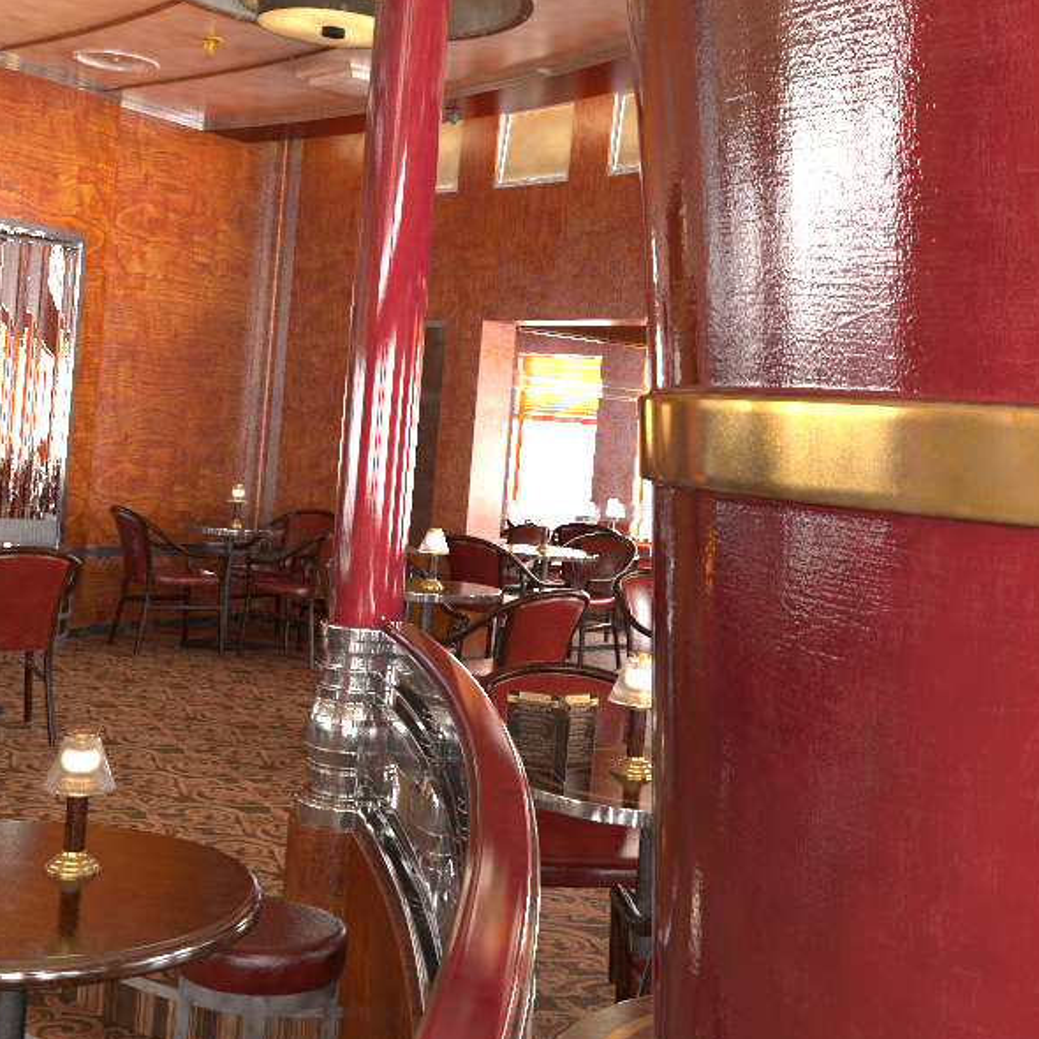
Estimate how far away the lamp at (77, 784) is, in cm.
283.0
